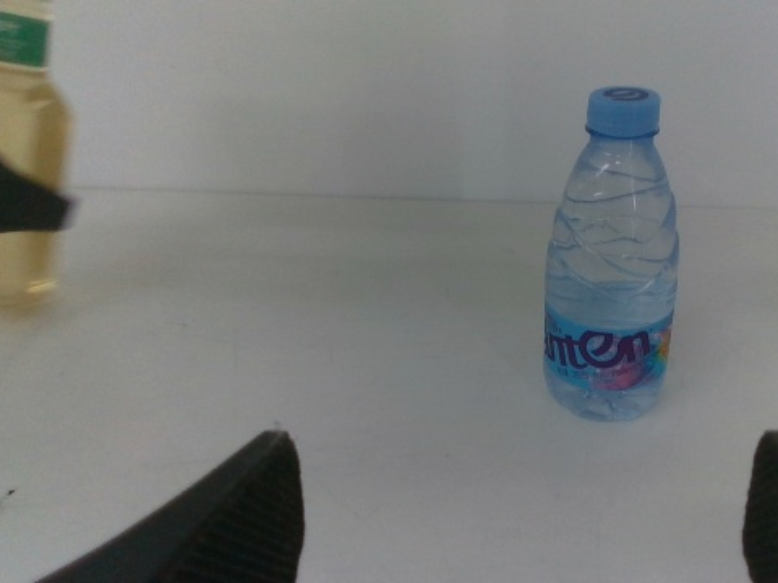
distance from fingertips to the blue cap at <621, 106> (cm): 22.9
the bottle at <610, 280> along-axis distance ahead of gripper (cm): 22.4
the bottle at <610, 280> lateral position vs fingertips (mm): 52 right
